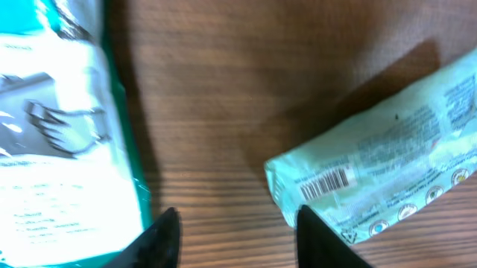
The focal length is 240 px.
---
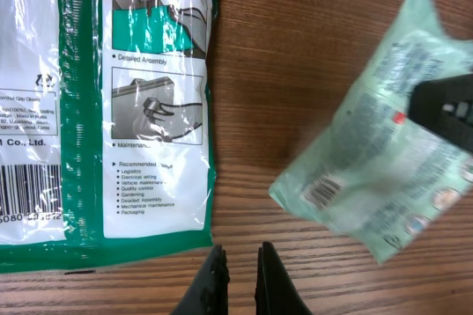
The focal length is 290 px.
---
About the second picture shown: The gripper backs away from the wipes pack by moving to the left.
